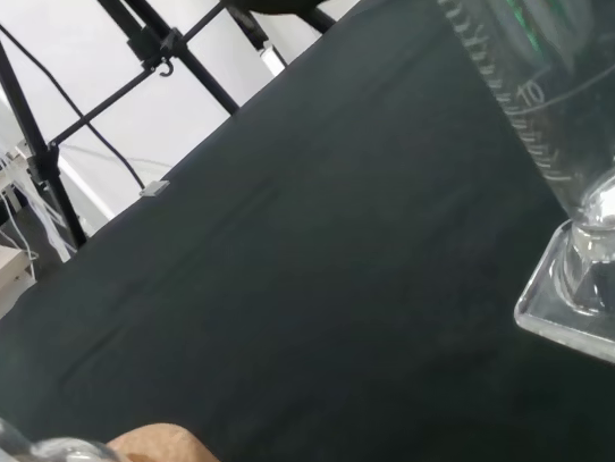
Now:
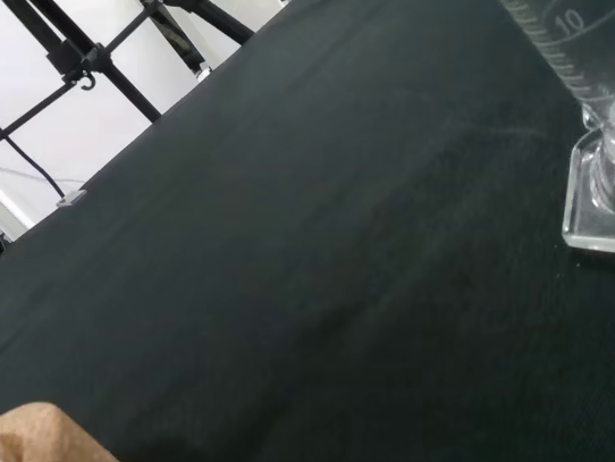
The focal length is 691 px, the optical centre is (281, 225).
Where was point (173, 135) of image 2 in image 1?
[253, 133]
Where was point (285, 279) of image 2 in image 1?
[403, 305]
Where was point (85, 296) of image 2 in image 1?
[181, 297]
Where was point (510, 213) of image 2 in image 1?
out of view
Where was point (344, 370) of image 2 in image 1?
[484, 417]
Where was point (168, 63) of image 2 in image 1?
[234, 44]
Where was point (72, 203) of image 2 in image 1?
[155, 194]
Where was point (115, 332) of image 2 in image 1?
[217, 340]
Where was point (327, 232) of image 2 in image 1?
[445, 257]
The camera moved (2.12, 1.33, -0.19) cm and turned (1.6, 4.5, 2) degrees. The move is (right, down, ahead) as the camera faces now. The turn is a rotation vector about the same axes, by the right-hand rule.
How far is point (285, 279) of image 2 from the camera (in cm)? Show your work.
Match in image 1: (403, 305)
Lens distortion: small
Corrected for the turn = (403, 305) rotated by (-1.6, -4.5, -2) degrees = (351, 320)
Parallax in x = 351 - 285 = 66 px
Pixels from centre = 351 - 281 = 70 px
Depth = (focal length · move right - pixels from centre · move ahead) / parallax = (691 · 2.12 - 70 · (-0.19)) / 66 = (1464.92 - (-13.3)) / 66 = 1478.22 / 66 = 22.4 cm
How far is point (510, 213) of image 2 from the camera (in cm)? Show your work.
Match in image 1: out of view, so can't triangulate
Estimated depth ≈ 17.7 cm
